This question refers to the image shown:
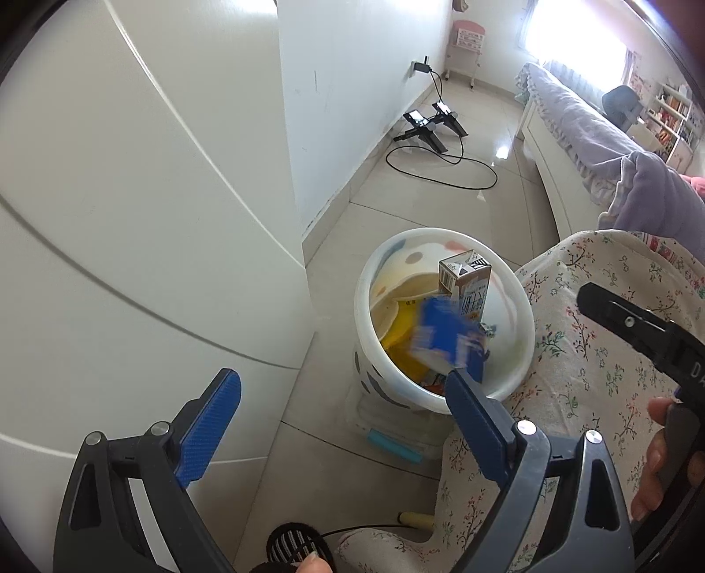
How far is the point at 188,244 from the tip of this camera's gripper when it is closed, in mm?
110

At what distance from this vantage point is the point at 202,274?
0.155 metres

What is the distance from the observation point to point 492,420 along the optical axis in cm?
7.0

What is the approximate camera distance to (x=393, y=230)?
0.705 meters

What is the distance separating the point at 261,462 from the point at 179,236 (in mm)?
408

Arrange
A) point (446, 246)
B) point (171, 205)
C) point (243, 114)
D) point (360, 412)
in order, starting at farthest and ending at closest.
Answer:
1. point (360, 412)
2. point (446, 246)
3. point (243, 114)
4. point (171, 205)

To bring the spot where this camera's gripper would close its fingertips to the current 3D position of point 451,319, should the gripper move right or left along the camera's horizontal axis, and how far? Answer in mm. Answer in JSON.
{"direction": "right", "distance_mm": 101}

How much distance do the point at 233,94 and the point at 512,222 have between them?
3.026 ft

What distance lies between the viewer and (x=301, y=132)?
0.387 metres

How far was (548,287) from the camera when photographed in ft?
0.825

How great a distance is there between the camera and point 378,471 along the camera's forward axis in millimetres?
409

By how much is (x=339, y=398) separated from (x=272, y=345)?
0.223 metres

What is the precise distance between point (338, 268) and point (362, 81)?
476 millimetres

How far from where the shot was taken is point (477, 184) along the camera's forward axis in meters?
0.869

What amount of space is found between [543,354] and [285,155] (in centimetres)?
30.5

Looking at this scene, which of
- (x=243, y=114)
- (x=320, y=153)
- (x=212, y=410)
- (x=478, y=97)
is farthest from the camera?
(x=478, y=97)

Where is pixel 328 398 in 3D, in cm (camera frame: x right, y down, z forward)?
(-3.0, 18.7, 47.7)

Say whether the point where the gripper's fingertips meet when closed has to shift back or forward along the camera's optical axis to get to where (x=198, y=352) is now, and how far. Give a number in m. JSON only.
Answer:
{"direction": "forward", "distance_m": 0.038}

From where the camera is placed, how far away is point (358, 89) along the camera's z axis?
1.643ft

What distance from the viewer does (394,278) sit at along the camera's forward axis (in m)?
0.289

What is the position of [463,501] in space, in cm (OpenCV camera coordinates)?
(11.7, 20.3, 19.2)

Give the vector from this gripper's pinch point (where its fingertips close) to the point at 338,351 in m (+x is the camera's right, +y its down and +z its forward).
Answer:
(-0.013, 0.071, 0.396)

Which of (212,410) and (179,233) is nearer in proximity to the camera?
(212,410)

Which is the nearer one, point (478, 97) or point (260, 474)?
point (260, 474)

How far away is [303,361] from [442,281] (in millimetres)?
318

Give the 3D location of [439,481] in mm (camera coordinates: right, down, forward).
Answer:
(175, 341, 395)

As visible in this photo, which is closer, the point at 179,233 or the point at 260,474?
the point at 179,233
